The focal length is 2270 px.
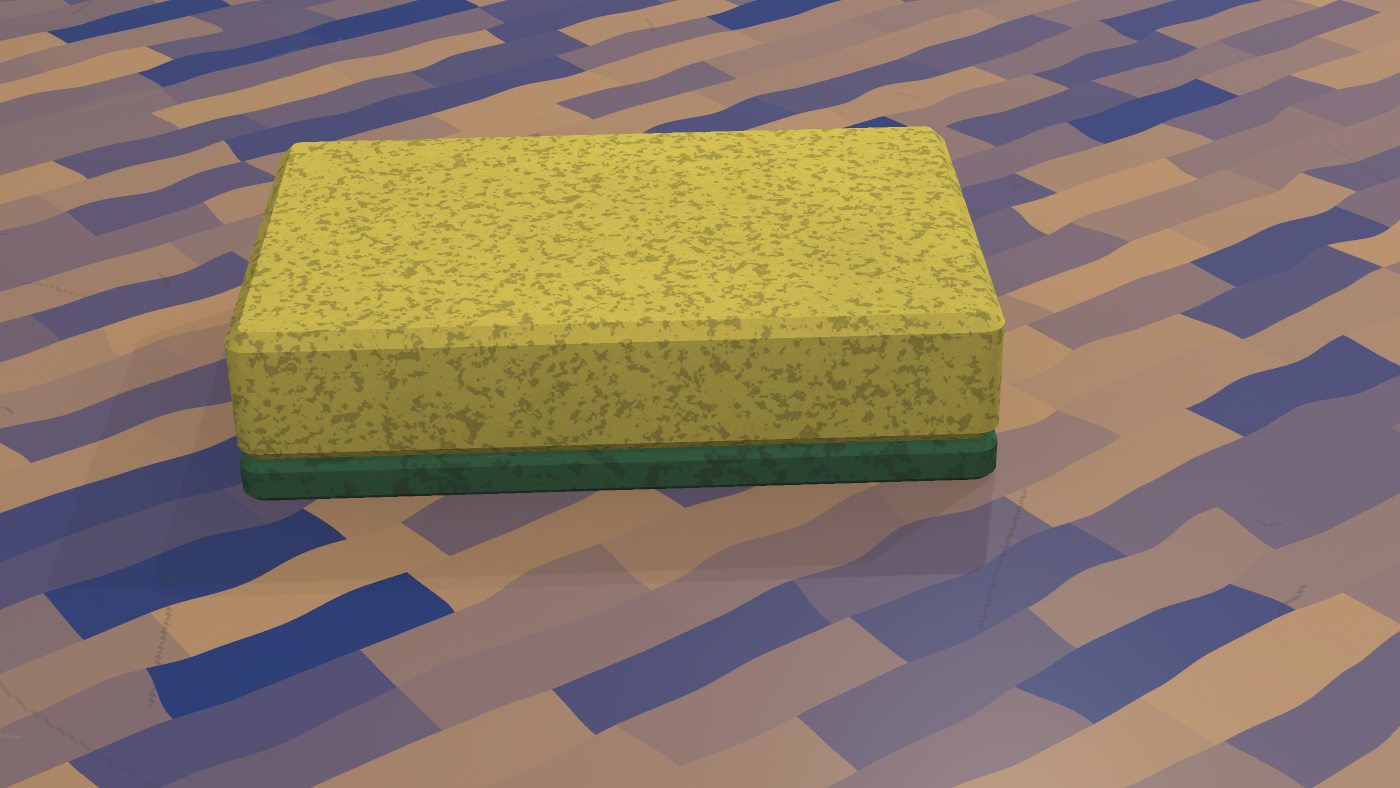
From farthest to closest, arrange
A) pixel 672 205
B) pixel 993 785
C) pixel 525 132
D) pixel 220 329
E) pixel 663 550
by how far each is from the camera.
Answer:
pixel 525 132 → pixel 220 329 → pixel 672 205 → pixel 663 550 → pixel 993 785

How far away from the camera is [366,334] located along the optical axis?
0.300m

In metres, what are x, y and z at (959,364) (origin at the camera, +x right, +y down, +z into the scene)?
(0.035, -0.004, 0.303)

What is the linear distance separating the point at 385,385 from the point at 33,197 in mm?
128

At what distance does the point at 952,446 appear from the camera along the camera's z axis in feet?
1.019

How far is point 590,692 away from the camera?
272 mm

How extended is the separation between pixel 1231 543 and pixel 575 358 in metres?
0.090

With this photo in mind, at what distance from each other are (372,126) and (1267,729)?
22.4 cm

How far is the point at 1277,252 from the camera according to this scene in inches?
14.76

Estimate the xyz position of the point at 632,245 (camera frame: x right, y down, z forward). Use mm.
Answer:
(-10, -21, 321)

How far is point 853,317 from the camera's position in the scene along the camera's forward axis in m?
0.301

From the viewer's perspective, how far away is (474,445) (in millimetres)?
307

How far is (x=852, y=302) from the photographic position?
1.000 feet

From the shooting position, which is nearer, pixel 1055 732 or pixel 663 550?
pixel 1055 732

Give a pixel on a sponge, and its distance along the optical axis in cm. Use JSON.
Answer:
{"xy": [614, 316], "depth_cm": 30.2}

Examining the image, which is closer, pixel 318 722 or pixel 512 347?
pixel 318 722

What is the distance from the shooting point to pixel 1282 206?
39.0 centimetres

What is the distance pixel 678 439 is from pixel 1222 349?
0.092m
